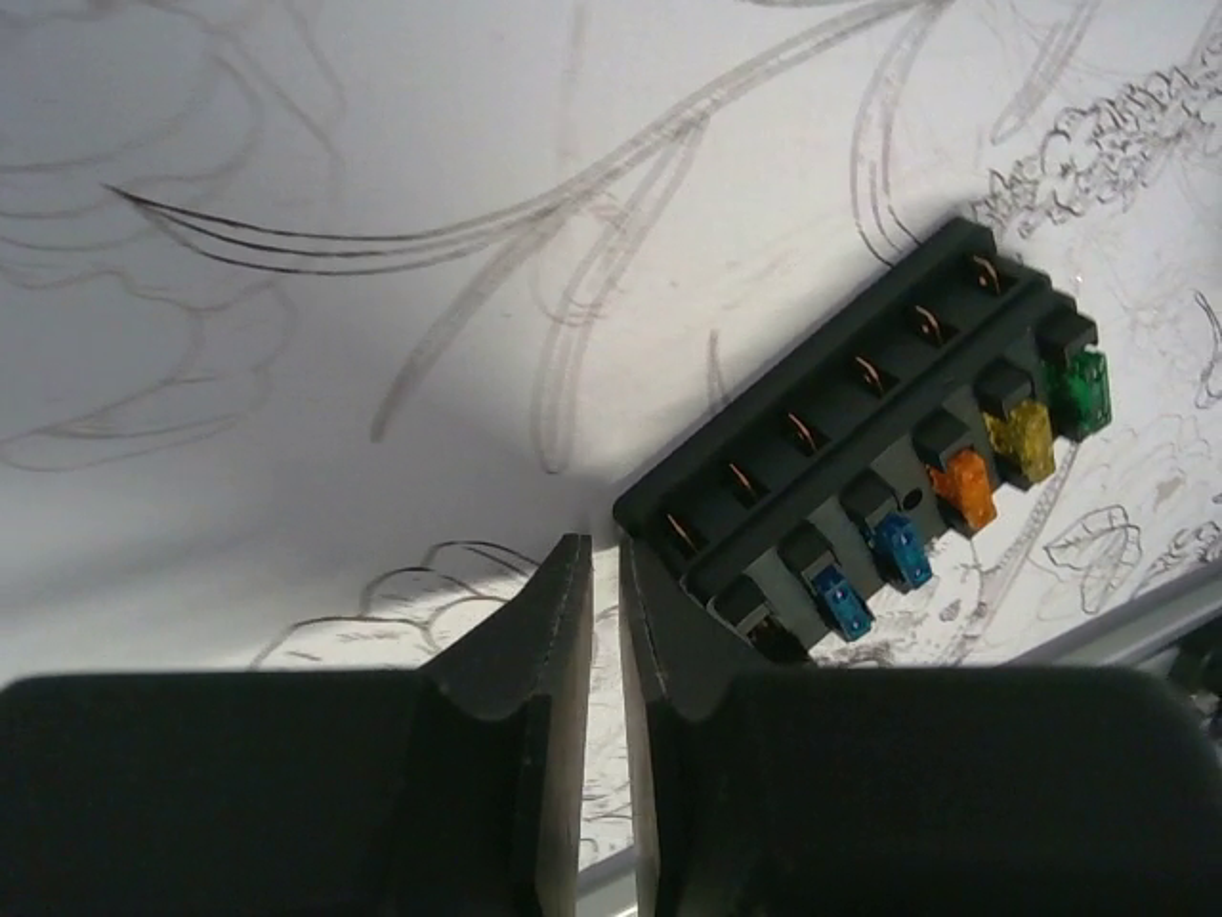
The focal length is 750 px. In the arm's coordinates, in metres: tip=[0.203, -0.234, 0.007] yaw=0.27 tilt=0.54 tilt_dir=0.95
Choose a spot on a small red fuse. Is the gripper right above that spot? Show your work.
Small red fuse: pixel (961, 486)
Where the gripper would land: (574, 541)
Gap right in the picture ≈ 0.065 m
Gap up in the picture ≈ 0.016 m
Picture right, in the arm's axes = (cos(yaw), sin(yaw)) = (cos(0.27), sin(0.27)) = (0.964, 0.267)
Picture up, in the arm's axes = (-sin(yaw), cos(yaw)) = (-0.267, 0.964)
Move = gap right · picture right + gap up · picture up = 0.065 · (0.964, 0.267) + 0.016 · (-0.267, 0.964) = (0.058, 0.033) m
Goal = tip + move = (0.203, -0.234) + (0.058, 0.033) = (0.261, -0.201) m
Distance to move = √(0.058² + 0.033²) = 0.067 m
Lined up (within 0.02 m)? 0.067 ≥ 0.02, so no
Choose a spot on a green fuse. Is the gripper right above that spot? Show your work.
Green fuse: pixel (1079, 400)
Where the gripper would land: (574, 541)
Gap right in the picture ≈ 0.093 m
Gap up in the picture ≈ 0.028 m
Picture right, in the arm's axes = (cos(yaw), sin(yaw)) = (cos(0.27), sin(0.27)) = (0.964, 0.267)
Picture up, in the arm's axes = (-sin(yaw), cos(yaw)) = (-0.267, 0.964)
Move = gap right · picture right + gap up · picture up = 0.093 · (0.964, 0.267) + 0.028 · (-0.267, 0.964) = (0.082, 0.052) m
Goal = tip + move = (0.203, -0.234) + (0.082, 0.052) = (0.285, -0.182) m
Distance to move = √(0.082² + 0.052²) = 0.097 m
Lined up (within 0.02 m)? 0.097 ≥ 0.02, so no
